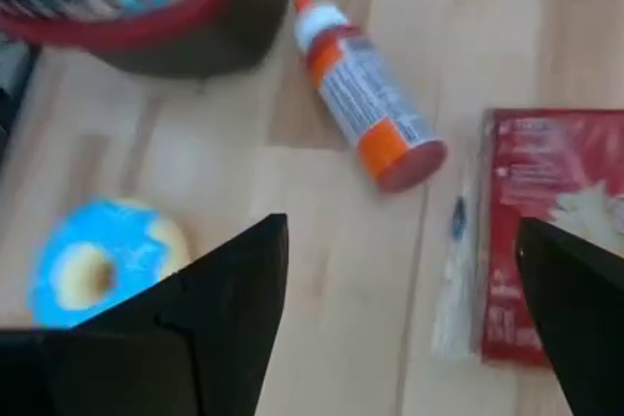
(1) Which way should the camera pan to push the donut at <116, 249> further from the centre of the view, right or left?
[1] left [2] right
Solution: [2]
(2) Suppose the donut were carried across to the other side of the gripper. Would the gripper then be to the right of it, as the camera sees it?
[1] no [2] yes
Solution: [1]
(3) Scanning the photo from top to bottom, do you reach the donut before the bottle at <396, 144>?
[1] no [2] yes
Solution: [1]
